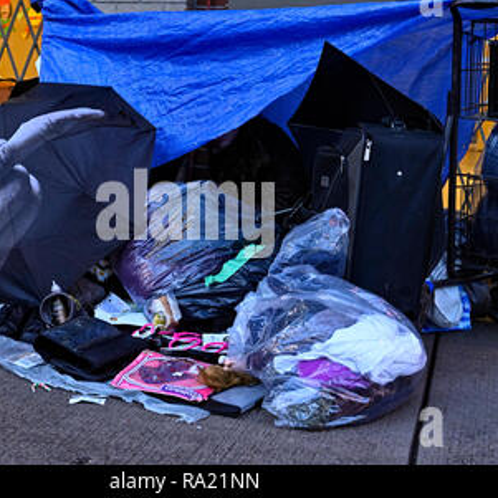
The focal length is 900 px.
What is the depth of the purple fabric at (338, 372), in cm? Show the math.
Opposite edges: (298, 363), (370, 385)
Actual size ≈ 27.8 cm
Apparent size = √((370 - 298)² + (385 - 363)²) = 75 px
Distance from the camera = focal length · actual size / apparent size = 900 · 27.8 / 75 = 333.6 cm
